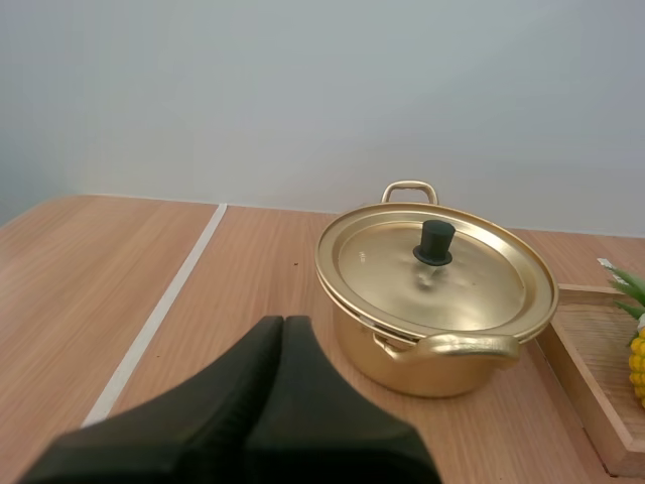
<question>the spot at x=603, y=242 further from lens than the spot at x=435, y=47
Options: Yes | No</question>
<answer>Yes</answer>
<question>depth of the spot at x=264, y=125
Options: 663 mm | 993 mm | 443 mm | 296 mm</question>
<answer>443 mm</answer>
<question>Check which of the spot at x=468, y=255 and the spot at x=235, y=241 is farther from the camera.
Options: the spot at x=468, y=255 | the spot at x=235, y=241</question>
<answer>the spot at x=235, y=241</answer>
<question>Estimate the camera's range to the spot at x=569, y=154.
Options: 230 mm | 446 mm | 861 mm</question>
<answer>446 mm</answer>
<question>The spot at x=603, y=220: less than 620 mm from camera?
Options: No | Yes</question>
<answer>Yes</answer>
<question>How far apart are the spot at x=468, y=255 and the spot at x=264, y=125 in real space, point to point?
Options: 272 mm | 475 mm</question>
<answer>272 mm</answer>
